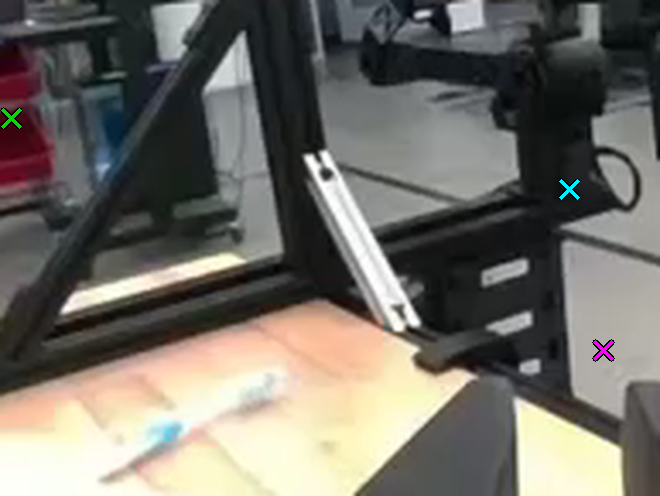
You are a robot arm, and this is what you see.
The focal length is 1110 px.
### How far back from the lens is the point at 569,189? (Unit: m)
0.903

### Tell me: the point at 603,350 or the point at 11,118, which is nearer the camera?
point at 603,350

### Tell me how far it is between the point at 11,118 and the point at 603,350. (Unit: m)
2.264

